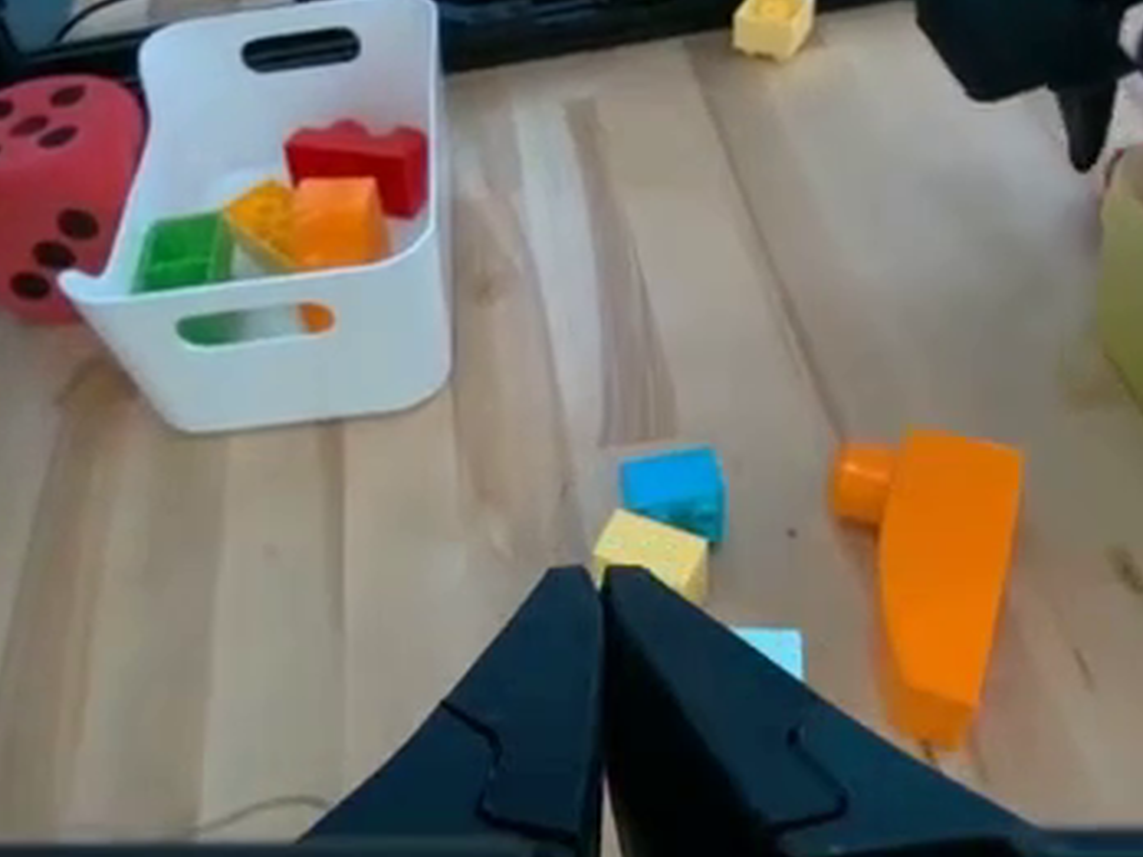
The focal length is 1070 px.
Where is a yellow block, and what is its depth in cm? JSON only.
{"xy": [661, 536], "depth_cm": 33.7}
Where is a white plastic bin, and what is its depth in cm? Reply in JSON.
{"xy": [280, 379], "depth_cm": 40.9}
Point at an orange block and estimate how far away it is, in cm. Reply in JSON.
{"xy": [931, 487], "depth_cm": 33.7}
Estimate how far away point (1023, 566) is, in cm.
35.0
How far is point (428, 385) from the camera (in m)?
0.424
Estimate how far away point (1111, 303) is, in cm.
39.3
